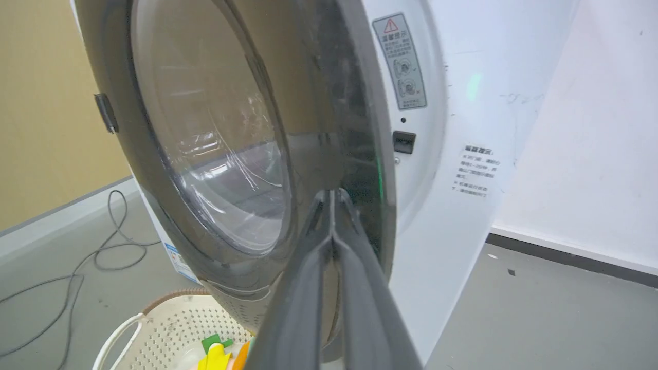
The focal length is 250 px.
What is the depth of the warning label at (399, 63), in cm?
20.8
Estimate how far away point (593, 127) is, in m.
0.555
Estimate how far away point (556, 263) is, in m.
0.723
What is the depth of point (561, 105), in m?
0.560
